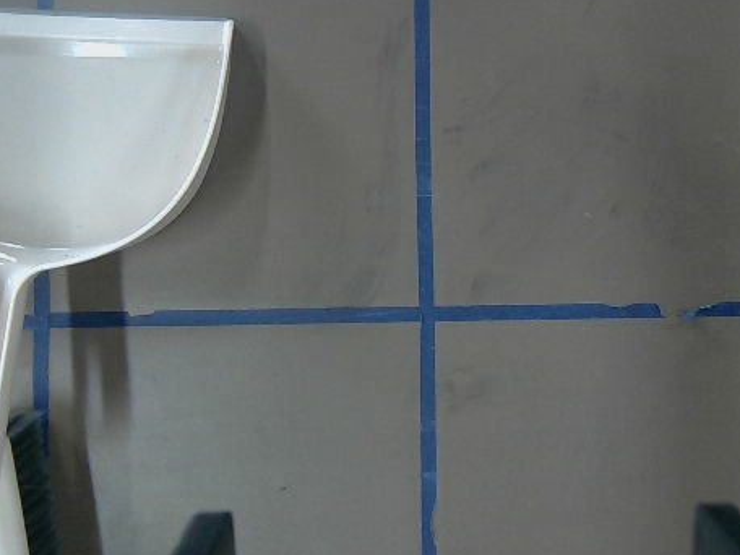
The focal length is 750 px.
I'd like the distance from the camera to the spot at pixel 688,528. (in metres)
0.484

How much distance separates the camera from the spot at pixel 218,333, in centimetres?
48.8

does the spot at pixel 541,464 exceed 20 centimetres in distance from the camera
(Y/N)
Y

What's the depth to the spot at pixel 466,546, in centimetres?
48.6

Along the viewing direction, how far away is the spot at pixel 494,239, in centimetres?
48.5

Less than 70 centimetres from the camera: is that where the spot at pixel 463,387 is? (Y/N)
Y

